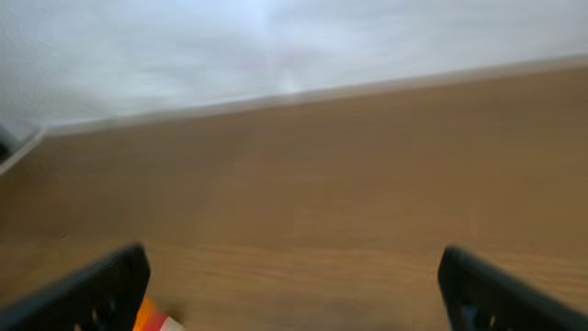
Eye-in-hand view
Query: How long is a straight line from the fingertips to the orange cube at pixel [152, 315]?
Result: That's about 26.6cm.
